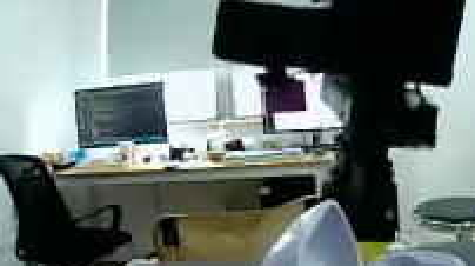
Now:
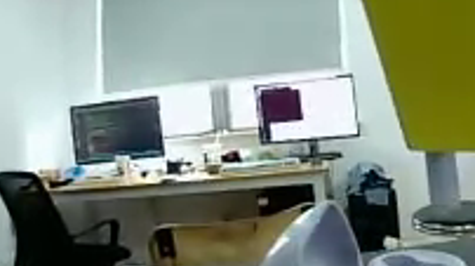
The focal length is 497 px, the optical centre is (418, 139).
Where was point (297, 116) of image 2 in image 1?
[301, 106]
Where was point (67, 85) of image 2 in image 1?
[72, 69]
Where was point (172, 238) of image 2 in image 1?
[177, 228]
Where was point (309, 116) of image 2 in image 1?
[312, 107]
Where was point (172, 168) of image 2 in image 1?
[176, 154]
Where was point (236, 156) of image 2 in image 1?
[239, 144]
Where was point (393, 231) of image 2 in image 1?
[394, 226]
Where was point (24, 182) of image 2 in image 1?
[27, 165]
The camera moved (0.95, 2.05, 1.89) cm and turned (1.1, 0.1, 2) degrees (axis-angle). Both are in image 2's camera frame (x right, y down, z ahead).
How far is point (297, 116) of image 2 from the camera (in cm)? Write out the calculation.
In image 1: (301, 106)
Lens distortion: small
Without the rotation = (301, 106) rotated by (-1.1, -0.1, -2) degrees = (299, 120)
Disparity in y = 120 - 116 = 4 px, too small to triangulate
Depth by eye ~ 261.5 cm
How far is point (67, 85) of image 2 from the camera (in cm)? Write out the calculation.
In image 1: (72, 69)
Lens distortion: too large to triangulate
Depth by eye ~ 257.9 cm
